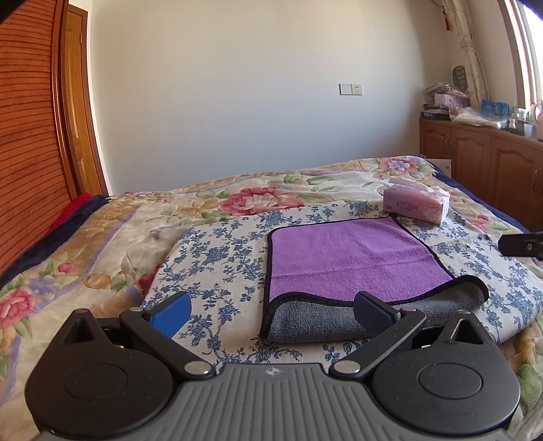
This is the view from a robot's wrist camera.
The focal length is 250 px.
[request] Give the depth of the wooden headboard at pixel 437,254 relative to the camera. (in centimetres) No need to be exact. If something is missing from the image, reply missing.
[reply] missing
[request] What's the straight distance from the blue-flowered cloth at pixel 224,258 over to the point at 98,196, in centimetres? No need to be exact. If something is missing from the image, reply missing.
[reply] 76 cm
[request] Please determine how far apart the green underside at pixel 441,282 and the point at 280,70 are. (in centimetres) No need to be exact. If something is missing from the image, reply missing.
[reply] missing
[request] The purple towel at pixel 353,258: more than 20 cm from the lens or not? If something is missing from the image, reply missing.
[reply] yes
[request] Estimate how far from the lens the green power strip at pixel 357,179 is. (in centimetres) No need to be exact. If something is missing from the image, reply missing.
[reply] missing
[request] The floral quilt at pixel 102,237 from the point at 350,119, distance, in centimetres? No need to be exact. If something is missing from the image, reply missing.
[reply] 169 cm
